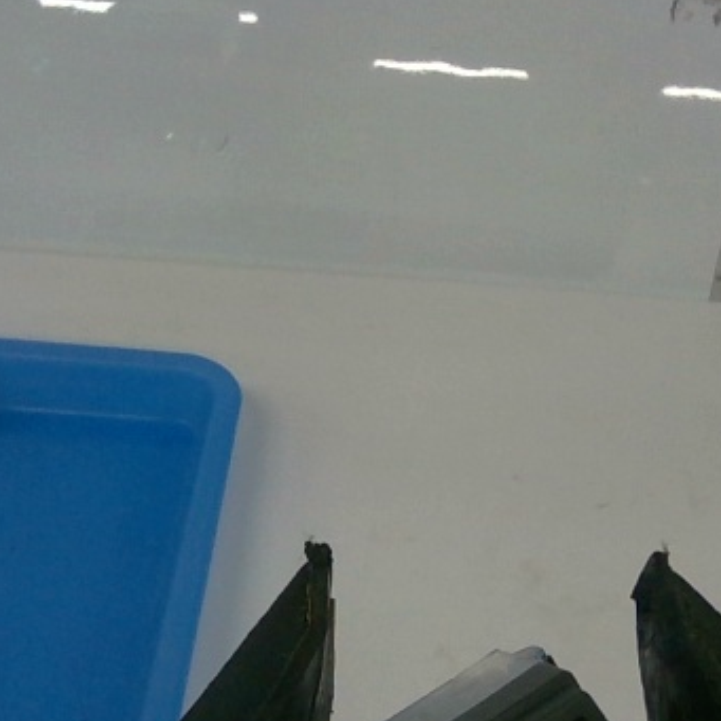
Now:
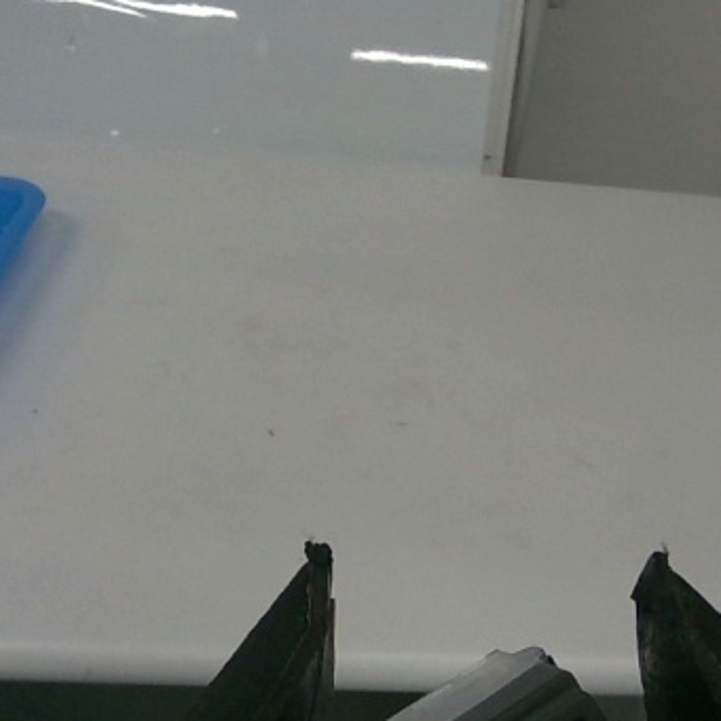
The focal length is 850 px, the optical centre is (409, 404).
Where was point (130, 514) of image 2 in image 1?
out of view
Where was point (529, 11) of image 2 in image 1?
out of view
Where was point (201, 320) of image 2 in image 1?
[469, 563]
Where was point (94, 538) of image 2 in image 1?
out of view
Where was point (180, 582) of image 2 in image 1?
out of view
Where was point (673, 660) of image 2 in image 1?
on the gripper
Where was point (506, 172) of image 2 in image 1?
out of view
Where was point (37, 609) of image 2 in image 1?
out of view
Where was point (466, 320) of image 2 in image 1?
out of view
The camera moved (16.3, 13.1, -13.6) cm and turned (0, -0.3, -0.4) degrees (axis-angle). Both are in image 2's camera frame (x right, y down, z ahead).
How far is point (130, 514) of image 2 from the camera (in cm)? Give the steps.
In image 1: out of view, so can't triangulate
Depth by eye ≈ 41.8 cm
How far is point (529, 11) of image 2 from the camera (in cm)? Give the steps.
In image 1: out of view, so can't triangulate
Depth by eye ≈ 71.5 cm
